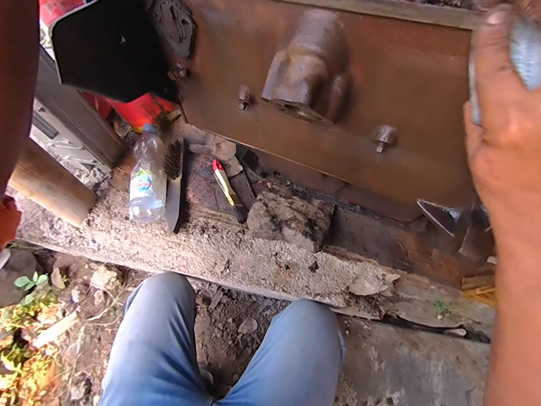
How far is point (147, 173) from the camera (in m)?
0.512
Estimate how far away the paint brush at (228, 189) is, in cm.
51.8
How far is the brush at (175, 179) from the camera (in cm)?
53.8
